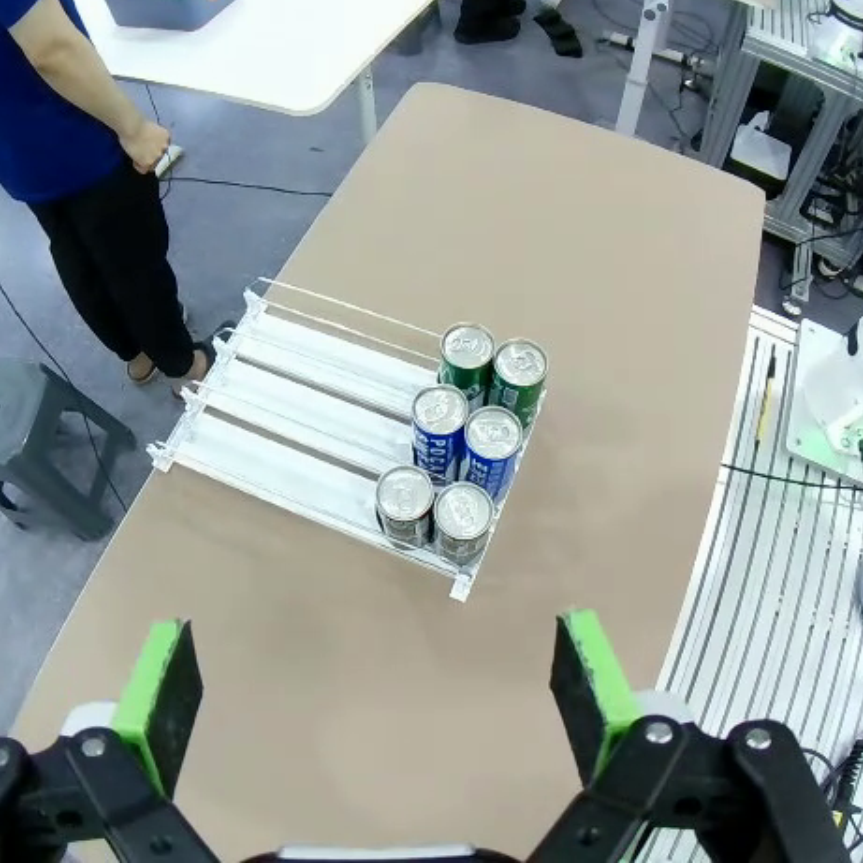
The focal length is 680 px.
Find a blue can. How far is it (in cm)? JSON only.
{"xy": [438, 409], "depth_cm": 60.1}
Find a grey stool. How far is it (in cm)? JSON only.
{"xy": [10, 405], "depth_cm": 135.1}
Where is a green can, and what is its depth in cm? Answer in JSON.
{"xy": [521, 365], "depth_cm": 61.3}
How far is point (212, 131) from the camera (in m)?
2.34
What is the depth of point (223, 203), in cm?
218.3
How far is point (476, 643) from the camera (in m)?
0.64
